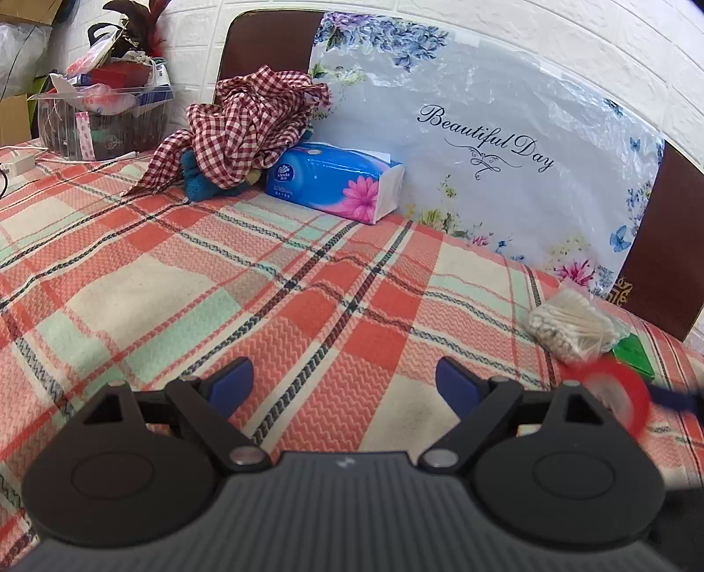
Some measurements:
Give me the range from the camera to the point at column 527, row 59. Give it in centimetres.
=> 27
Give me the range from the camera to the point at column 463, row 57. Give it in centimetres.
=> 29
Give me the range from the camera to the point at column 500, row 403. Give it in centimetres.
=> 8
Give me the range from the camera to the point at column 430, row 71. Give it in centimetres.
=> 31
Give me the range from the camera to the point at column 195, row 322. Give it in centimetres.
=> 17
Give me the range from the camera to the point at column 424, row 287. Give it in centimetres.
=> 25
